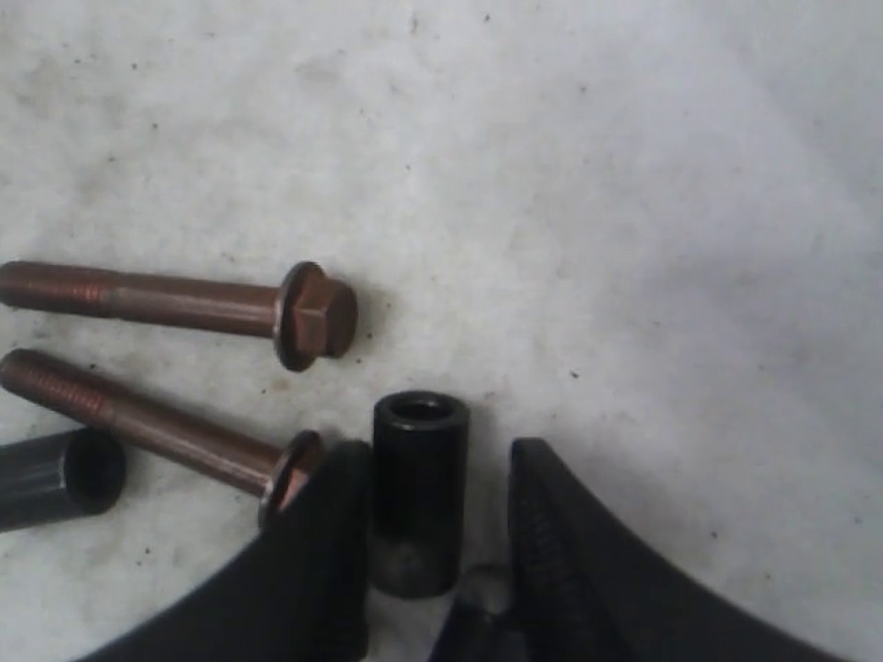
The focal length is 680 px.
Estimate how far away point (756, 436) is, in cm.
12.3
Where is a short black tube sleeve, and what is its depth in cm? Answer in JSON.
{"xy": [418, 484], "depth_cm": 11.8}
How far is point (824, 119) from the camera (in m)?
0.113
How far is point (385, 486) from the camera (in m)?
0.119
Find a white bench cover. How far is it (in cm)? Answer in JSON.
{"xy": [661, 206], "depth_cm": 11.9}
